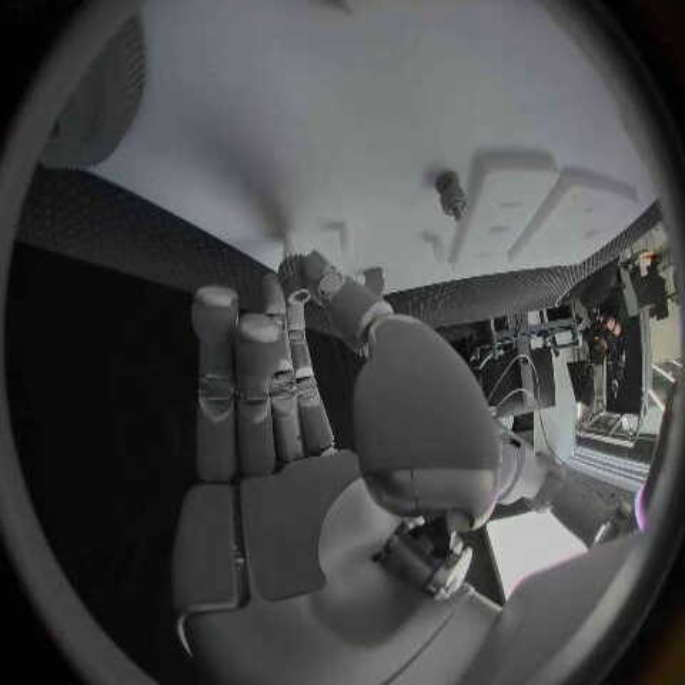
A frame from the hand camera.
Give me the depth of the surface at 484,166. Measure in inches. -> 2.5 in.
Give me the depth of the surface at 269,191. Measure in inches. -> 3.5 in.
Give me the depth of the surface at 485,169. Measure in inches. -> 2.5 in.
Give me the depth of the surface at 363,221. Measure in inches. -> 4.7 in.
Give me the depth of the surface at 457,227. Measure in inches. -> 4.7 in.
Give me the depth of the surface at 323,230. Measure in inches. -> 5.0 in.
